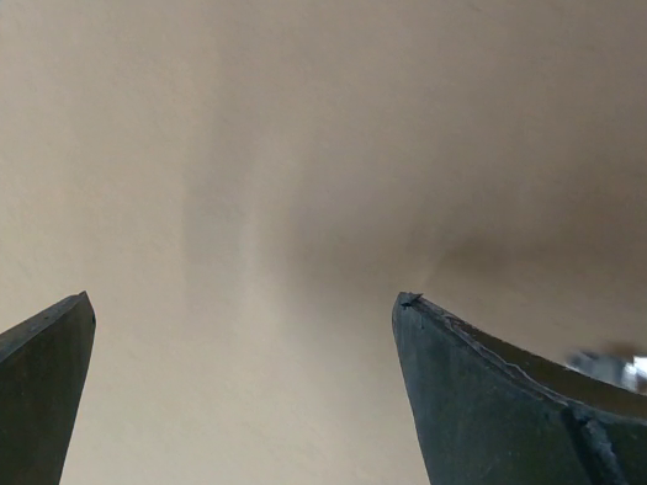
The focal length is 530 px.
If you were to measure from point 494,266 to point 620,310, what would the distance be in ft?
0.112

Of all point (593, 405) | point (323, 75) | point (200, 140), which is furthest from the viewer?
point (200, 140)

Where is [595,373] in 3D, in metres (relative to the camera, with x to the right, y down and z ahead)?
(0.077, 0.038, 0.164)

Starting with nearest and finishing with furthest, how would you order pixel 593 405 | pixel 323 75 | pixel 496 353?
pixel 593 405 < pixel 496 353 < pixel 323 75

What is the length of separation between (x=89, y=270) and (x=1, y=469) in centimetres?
16.5

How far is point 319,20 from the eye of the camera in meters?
0.180

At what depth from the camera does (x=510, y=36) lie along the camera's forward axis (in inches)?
6.32

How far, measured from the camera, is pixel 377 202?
18.3cm

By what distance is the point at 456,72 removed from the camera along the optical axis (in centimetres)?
16.7

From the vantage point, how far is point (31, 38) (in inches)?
9.21

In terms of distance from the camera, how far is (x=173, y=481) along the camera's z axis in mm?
234

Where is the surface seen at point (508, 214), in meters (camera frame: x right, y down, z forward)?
(0.054, -0.008, 0.168)

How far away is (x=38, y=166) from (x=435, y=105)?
189mm

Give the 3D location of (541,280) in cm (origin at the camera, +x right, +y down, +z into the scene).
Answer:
(6.3, 1.1, 16.7)

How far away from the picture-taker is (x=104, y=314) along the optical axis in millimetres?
239

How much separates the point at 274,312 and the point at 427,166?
3.05 inches

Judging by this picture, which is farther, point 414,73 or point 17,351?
point 414,73

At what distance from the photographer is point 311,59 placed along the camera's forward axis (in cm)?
18.4

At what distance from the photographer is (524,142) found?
0.538 feet

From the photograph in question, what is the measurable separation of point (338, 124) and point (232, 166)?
45 millimetres

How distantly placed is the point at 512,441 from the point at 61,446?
3.72 inches

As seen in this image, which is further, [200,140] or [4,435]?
[200,140]

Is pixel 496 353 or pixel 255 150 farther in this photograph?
pixel 255 150
